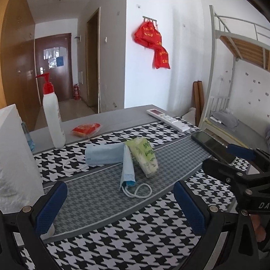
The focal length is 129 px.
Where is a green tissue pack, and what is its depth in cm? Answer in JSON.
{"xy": [145, 156], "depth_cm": 23.8}
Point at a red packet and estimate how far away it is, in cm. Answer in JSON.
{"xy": [86, 129], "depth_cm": 36.1}
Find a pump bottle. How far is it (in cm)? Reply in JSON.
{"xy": [53, 116], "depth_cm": 27.2}
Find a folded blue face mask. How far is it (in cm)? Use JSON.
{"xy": [127, 168], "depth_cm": 21.9}
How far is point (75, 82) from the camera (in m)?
3.250
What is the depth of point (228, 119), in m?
1.097
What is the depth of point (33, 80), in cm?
234.8
